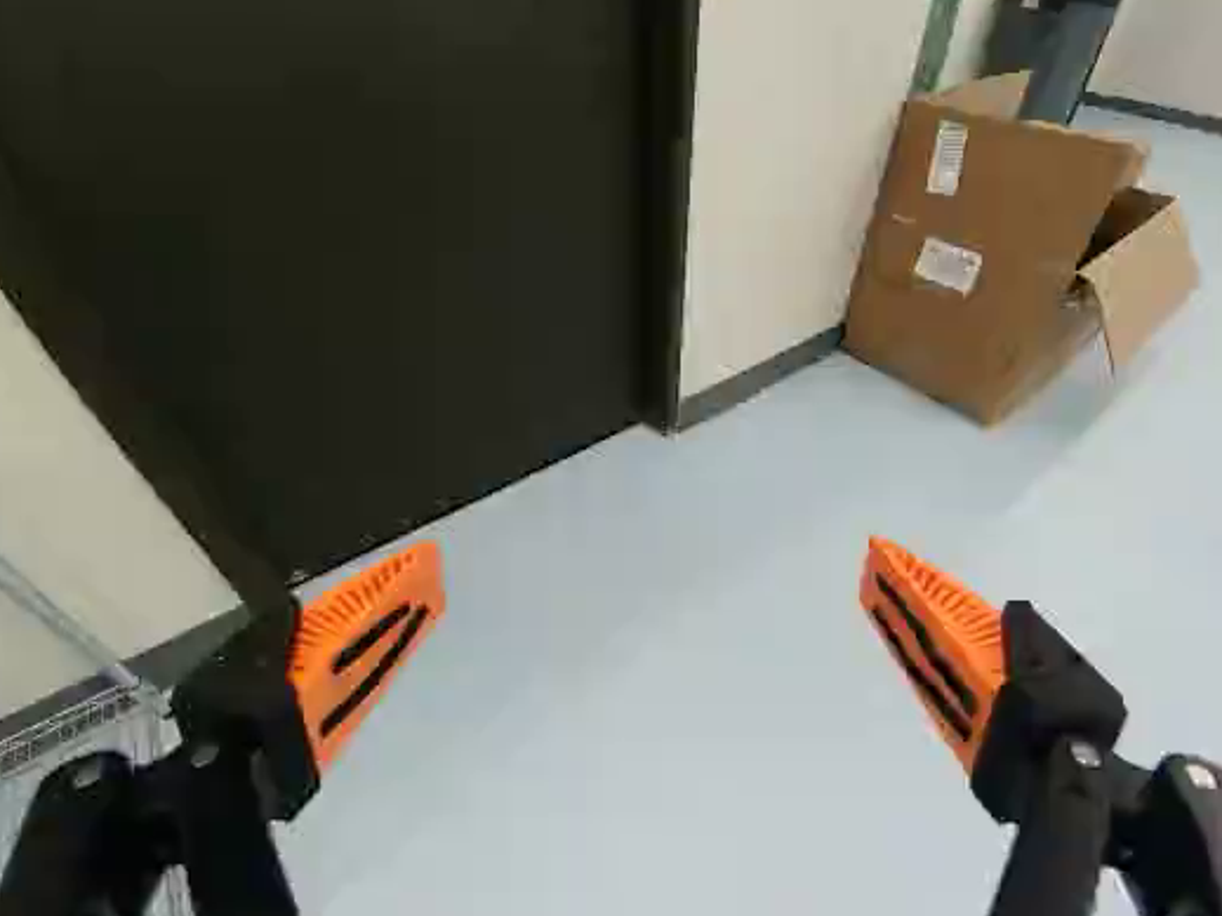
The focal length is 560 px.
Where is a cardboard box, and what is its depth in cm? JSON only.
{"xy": [1013, 243], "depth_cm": 120.6}
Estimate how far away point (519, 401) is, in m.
1.150
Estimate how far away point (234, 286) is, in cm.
76.0
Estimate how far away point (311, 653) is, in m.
0.125
